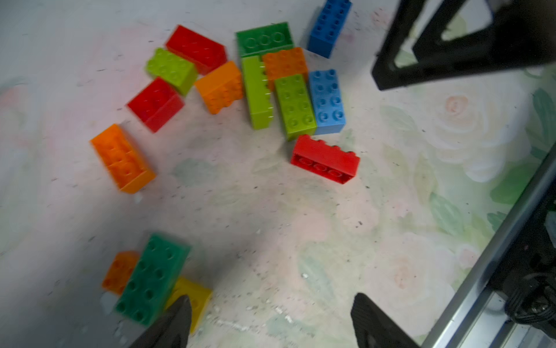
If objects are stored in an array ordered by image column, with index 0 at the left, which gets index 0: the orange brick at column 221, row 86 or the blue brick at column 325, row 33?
The orange brick.
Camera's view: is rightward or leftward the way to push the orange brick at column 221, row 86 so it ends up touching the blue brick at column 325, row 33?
Rightward.
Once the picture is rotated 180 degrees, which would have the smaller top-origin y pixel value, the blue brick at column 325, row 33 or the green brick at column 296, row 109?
The green brick.
